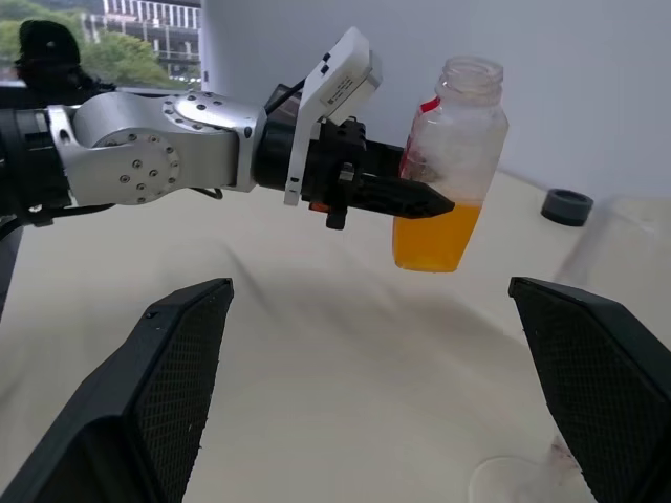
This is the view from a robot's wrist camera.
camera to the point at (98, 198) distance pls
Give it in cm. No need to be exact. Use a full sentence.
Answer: The distance from the camera to the point at (98, 198) comes out to 25 centimeters.
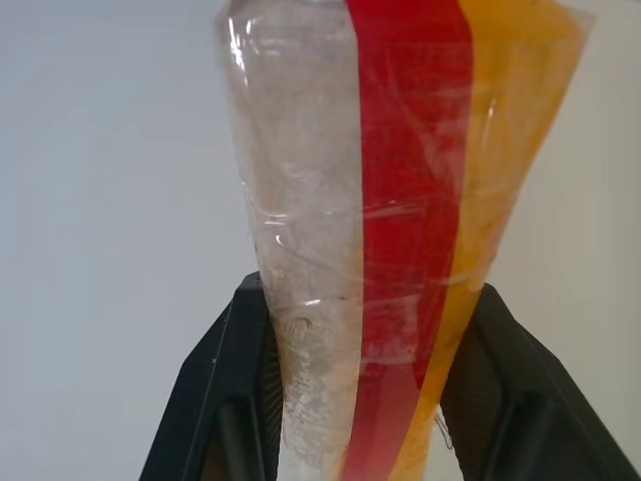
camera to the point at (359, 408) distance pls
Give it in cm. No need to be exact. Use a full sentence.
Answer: The distance from the camera to the point at (359, 408) comes out to 8 centimeters.
